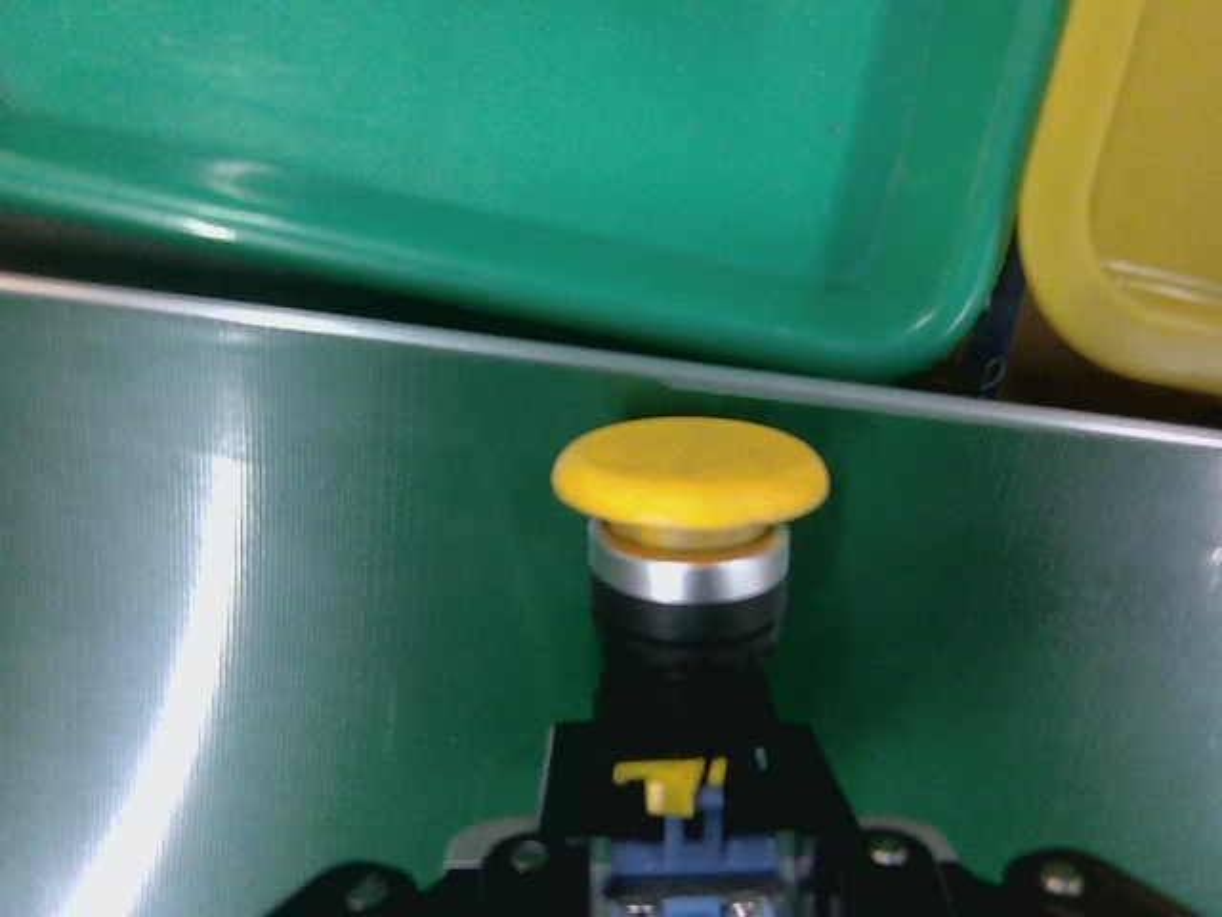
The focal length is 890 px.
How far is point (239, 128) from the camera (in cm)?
20.5
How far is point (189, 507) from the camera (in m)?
0.154
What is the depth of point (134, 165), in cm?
19.4
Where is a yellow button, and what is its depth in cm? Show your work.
Pixel: (676, 482)
Edges: (552, 482), (827, 482)
Size in the image = 827 - 552 = 275 px
True size ~ 4.2 cm
Distance = focal length * true size / size in the image = 890 * 4.2 / 275 = 13.6 cm
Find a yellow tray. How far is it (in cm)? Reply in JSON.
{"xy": [1121, 190], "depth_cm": 21.0}
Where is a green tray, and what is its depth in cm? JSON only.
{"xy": [722, 180], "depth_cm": 20.9}
